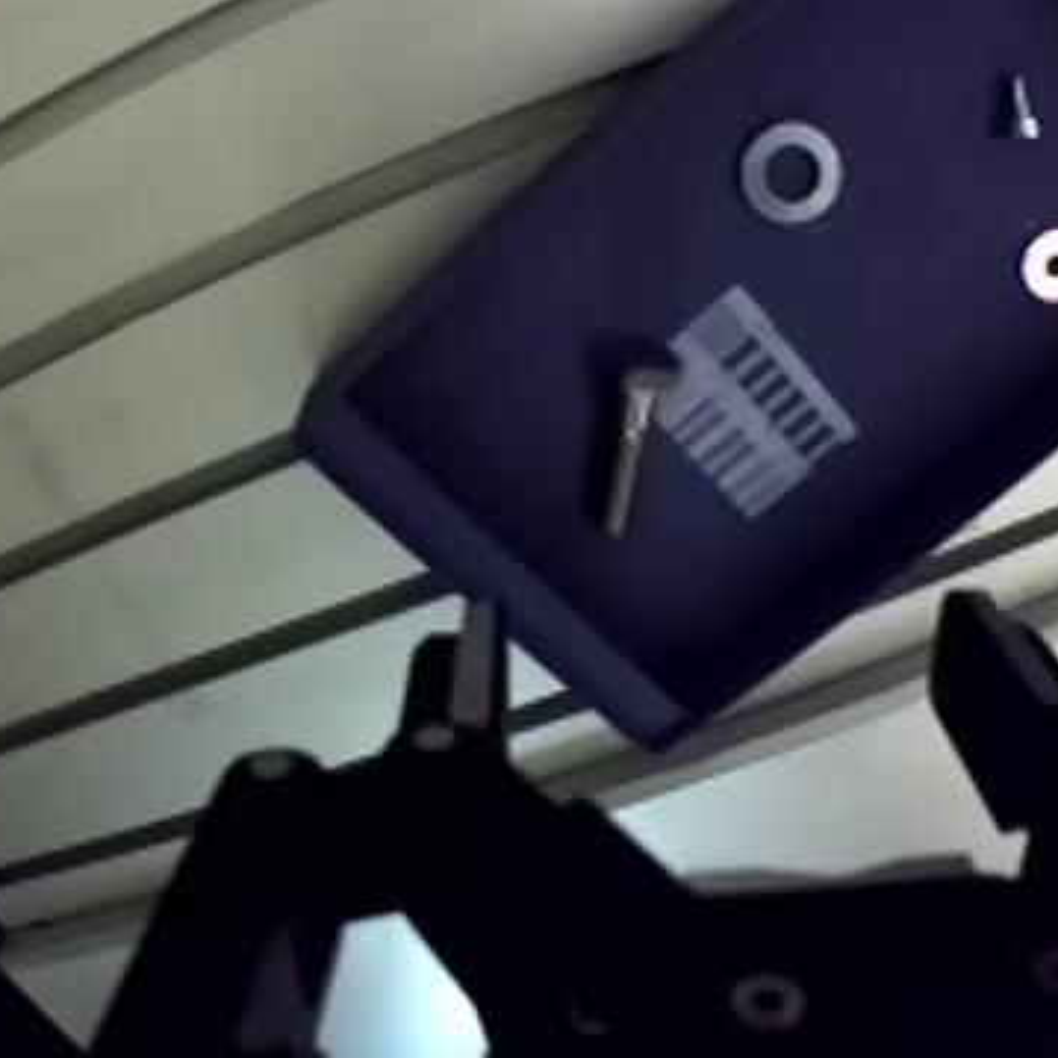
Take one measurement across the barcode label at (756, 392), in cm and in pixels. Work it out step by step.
Real size ≈ 3.6 cm
Edge pixels: (684, 455), (798, 356)
Size in the image = √((798 − 684)² + (455 − 356)²) = 151 px
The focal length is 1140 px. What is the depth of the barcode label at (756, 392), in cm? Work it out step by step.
Distance from the camera = focal length × real size ÷ size in the image = 1140 × 3.6 ÷ 151 = 27.2 cm
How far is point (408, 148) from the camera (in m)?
0.24
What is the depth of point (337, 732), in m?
0.32
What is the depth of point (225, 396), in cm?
26.8
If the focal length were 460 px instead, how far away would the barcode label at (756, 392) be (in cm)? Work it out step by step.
Distance from the camera = focal length × real size ÷ size in the image = 460 × 3.6 ÷ 151 = 11.0 cm
